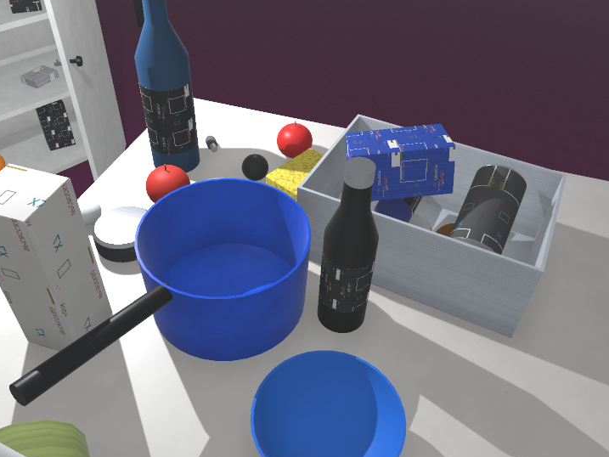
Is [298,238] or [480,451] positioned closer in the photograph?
[480,451]

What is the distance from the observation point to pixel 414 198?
0.742 meters

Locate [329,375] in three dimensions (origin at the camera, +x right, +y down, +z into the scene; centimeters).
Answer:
(2.7, 16.1, 60.1)

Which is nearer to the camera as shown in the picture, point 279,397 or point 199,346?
point 279,397

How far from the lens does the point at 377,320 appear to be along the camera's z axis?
691 mm

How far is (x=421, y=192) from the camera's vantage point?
70.3 cm

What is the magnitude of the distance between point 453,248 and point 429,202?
0.761 ft

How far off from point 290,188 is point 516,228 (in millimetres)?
340

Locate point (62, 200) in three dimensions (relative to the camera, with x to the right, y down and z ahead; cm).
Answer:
(-23.6, -2.7, 53.7)

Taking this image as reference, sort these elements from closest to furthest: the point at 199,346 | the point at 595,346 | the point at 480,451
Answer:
the point at 480,451
the point at 199,346
the point at 595,346

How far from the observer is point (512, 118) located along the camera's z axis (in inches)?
91.42

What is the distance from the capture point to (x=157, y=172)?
800 mm

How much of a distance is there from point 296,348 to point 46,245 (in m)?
0.298

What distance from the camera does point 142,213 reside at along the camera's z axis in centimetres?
76.8

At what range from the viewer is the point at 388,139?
702 mm

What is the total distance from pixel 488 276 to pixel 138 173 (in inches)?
22.18

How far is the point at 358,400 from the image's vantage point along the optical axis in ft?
1.943

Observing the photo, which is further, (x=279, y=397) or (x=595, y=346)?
(x=595, y=346)

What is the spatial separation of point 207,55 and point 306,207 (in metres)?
2.146

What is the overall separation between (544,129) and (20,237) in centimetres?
219.9

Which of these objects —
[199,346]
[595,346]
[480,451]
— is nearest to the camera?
[480,451]

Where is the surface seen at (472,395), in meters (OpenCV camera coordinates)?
(0.189, 0.187, 0.619)

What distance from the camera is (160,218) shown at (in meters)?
0.678
